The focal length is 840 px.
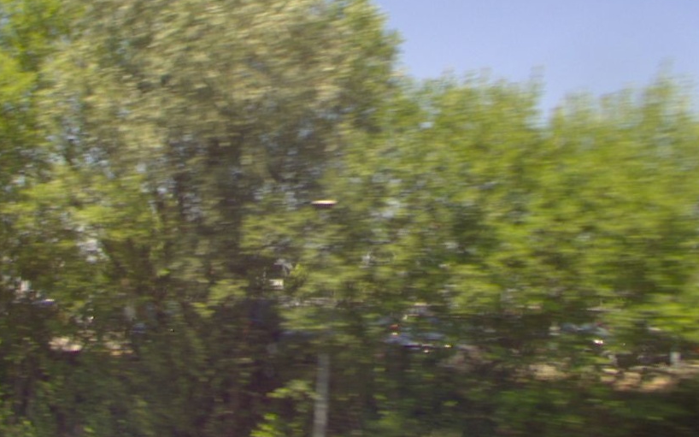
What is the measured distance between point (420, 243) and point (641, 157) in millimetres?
4073

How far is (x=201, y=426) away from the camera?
50.4 feet

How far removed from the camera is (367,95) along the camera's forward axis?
14.7 meters

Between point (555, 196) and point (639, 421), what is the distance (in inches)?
187

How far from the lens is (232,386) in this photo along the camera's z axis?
1551 cm

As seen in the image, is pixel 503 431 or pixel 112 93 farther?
pixel 112 93

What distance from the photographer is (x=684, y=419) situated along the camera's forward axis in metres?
12.2

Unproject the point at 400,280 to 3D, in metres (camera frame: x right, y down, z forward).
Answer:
(0.75, 0.93, 13.15)

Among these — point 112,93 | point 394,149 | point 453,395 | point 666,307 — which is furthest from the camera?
point 453,395

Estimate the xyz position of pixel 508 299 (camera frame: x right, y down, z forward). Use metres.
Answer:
(2.54, 1.27, 13.98)

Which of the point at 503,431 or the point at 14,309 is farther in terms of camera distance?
the point at 14,309

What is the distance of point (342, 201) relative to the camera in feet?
43.6

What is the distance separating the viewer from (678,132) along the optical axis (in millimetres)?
11655

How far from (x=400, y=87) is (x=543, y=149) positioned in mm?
2357

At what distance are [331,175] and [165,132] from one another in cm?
295

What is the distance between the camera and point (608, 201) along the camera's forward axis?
1250 centimetres

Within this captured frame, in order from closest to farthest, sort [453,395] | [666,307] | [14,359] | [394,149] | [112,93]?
[666,307] → [394,149] → [112,93] → [453,395] → [14,359]

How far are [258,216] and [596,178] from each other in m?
5.49

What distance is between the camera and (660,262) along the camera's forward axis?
37.1 feet

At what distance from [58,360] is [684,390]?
1244 centimetres

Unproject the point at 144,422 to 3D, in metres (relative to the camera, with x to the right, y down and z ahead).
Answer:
(-3.83, 3.65, 15.15)

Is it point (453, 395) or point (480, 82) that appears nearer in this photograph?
point (480, 82)

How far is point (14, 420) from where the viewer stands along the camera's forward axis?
17.5 meters
